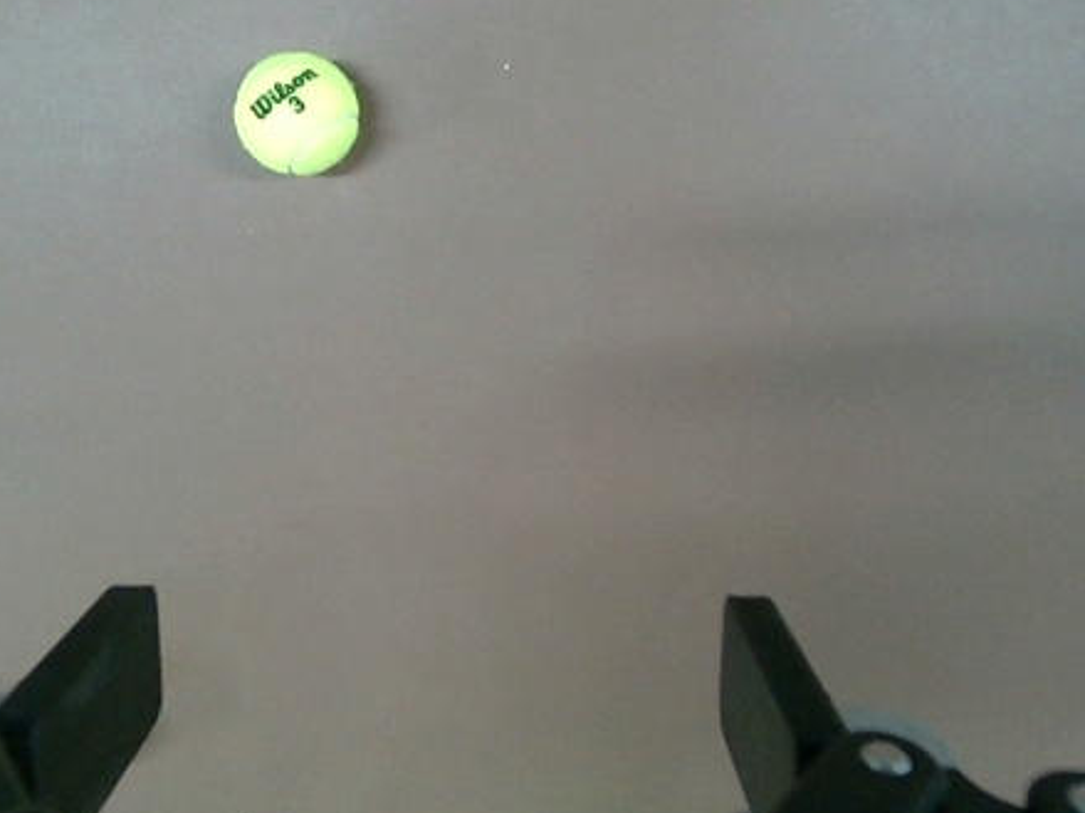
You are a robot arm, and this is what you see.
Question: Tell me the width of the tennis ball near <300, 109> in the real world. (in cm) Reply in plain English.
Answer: The estimated width of the tennis ball near <300, 109> is 6.9 centimetres.

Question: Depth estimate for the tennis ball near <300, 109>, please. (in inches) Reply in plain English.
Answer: Along the camera's viewing axis, the tennis ball near <300, 109> is 20.4 inches out.

